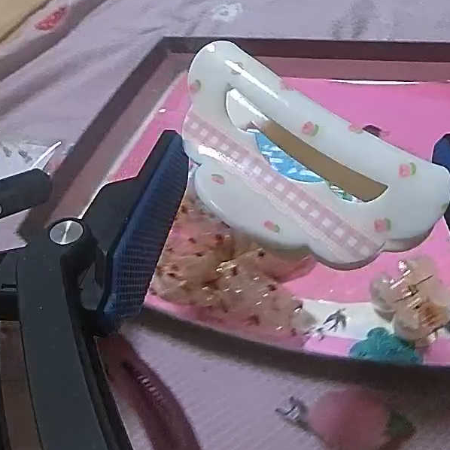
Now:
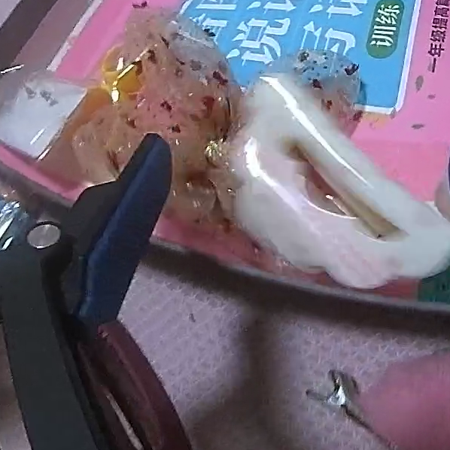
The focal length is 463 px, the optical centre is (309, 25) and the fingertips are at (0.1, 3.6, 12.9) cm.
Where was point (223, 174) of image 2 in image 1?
[227, 282]
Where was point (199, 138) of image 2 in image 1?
[214, 260]
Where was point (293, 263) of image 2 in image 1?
[270, 332]
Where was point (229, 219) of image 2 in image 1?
[229, 306]
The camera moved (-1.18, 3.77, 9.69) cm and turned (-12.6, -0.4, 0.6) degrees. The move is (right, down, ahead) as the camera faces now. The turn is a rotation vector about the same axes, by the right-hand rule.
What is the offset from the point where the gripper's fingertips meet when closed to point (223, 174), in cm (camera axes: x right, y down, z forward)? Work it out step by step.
In image 1: (227, 282)
Lens distortion: too large to triangulate
Depth by eye ≈ 14.1 cm
Right of the camera ≈ -2.8 cm
Down from the camera ≈ 4.8 cm
Offset = (right, down, depth) − fingertips = (-2.8, 4.8, 14.1) − (0.1, 3.6, 12.9) = (-2.9, 1.2, 1.2) cm
Between the fingers? maybe
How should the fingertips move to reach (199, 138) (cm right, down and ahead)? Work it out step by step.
In image 1: (214, 260)
Lens distortion: too large to triangulate
Depth by eye ≈ 14.9 cm
Right of the camera ≈ -3.7 cm
Down from the camera ≈ 3.8 cm
Offset = (right, down, depth) − fingertips = (-3.7, 3.8, 14.9) − (0.1, 3.6, 12.9) = (-3.8, 0.2, 2.0) cm
Between the fingers? no
